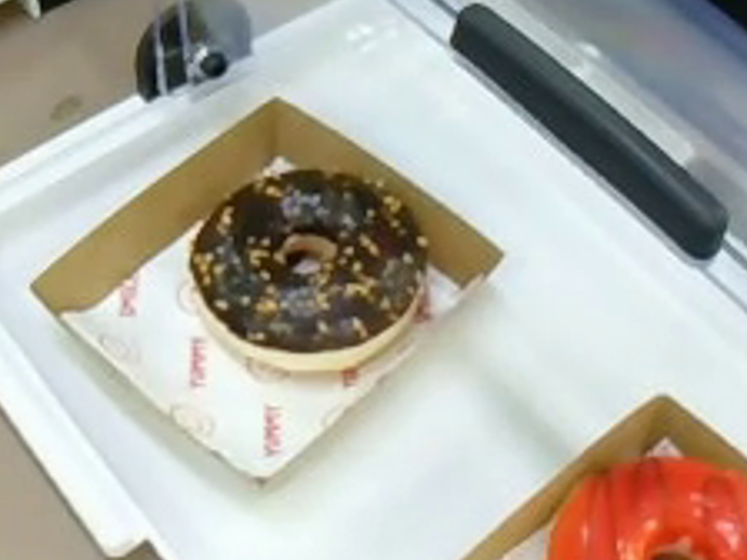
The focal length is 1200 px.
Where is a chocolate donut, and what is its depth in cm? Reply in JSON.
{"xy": [315, 258], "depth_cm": 47.8}
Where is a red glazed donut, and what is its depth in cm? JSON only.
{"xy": [678, 515], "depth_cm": 40.8}
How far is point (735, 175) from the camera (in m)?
0.30
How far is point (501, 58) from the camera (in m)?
0.30
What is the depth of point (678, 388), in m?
0.48
